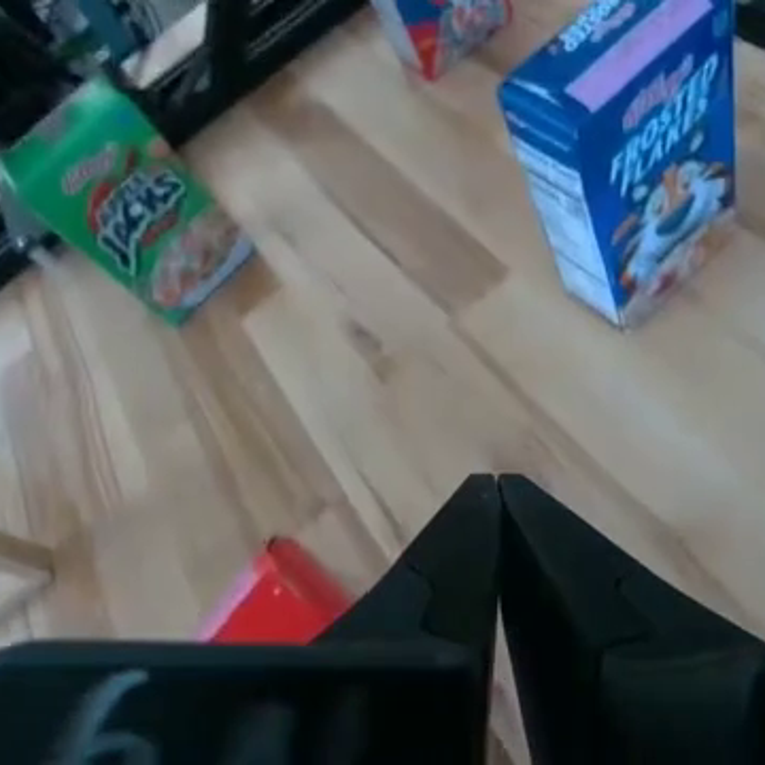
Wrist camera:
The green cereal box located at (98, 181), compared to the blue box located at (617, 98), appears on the left side in the image.
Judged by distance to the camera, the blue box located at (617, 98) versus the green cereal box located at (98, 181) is closer.
